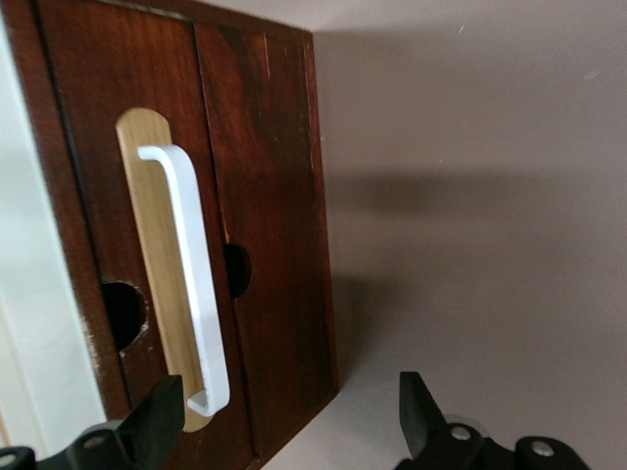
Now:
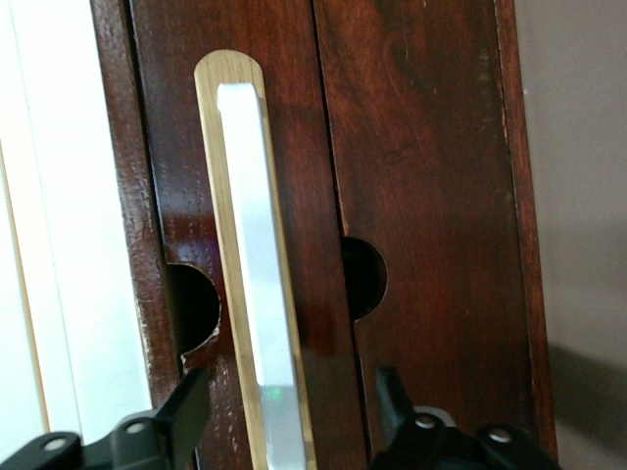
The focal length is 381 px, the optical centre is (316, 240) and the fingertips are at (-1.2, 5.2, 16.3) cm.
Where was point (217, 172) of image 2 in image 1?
[144, 209]
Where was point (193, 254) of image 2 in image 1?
[123, 272]
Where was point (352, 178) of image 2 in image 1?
[229, 202]
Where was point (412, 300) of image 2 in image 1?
[266, 280]
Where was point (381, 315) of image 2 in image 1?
[249, 293]
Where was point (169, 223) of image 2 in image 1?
[103, 252]
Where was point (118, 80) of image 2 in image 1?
[48, 132]
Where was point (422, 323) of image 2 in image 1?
[272, 294]
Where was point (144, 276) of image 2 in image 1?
[88, 297]
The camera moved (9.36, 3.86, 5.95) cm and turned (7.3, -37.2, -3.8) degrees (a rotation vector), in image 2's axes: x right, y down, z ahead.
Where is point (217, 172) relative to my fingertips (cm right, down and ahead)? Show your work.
Same point in image 1: (144, 209)
Lens distortion: small
Corrected for the turn = (144, 209) rotated by (-7.3, 37.2, 3.8) degrees = (404, 257)
Shift in x = 404 - 217 = 187 px
Pixels from centre = 404 - 316 = 88 px
Depth = (focal length * move right - pixels from centre * move ahead) / shift = (381 * 9.36 - 88 * 5.95) / 187 = (3566.16 - 523.6) / 187 = 3042.56 / 187 = 16.3 cm
Right of the camera = (x - centre x) * depth / focal length = (217 - 316) * 16.3 / 381 = -4.2 cm
Down from the camera = (y - centre y) * depth / focal length = (172 - 240) * 16.3 / 381 = -2.9 cm
Offset = (right, down, depth) - fingertips = (-4.2, -2.9, 16.3) - (-1.2, 5.2, 16.3) = (-3.0, -8.1, 0.0) cm
Between the fingers? no
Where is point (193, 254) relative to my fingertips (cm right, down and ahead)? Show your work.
Same point in image 1: (123, 272)
Lens distortion: small
Corrected for the turn = (123, 272) rotated by (-7.3, 37.2, 3.8) degrees = (382, 314)
Shift in x = 382 - 193 = 189 px
Pixels from centre = 382 - 316 = 66 px
Depth = (focal length * move right - pixels from centre * move ahead) / shift = (381 * 9.36 - 66 * 5.95) / 189 = (3566.16 - 392.7) / 189 = 3173.46 / 189 = 16.8 cm
Right of the camera = (x - centre x) * depth / focal length = (193 - 316) * 16.8 / 381 = -5.4 cm
Down from the camera = (y - centre y) * depth / focal length = (254 - 240) * 16.8 / 381 = 0.6 cm
Offset = (right, down, depth) - fingertips = (-5.4, 0.6, 16.8) - (-1.2, 5.2, 16.3) = (-4.2, -4.6, 0.5) cm
Between the fingers? no
